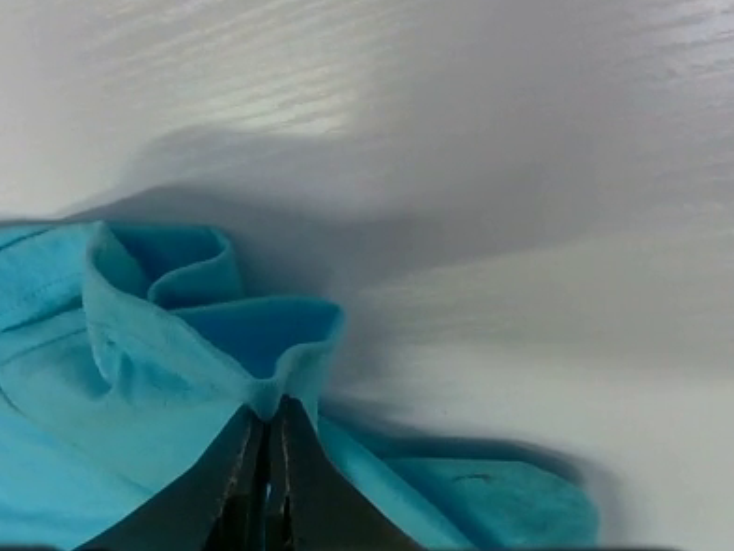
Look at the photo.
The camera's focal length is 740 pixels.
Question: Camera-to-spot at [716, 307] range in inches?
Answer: 5.8

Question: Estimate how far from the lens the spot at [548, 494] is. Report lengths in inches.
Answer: 7.1

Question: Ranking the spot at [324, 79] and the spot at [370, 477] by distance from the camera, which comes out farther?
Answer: spot at [370, 477]

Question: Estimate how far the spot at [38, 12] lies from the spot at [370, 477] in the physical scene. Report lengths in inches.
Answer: 4.7

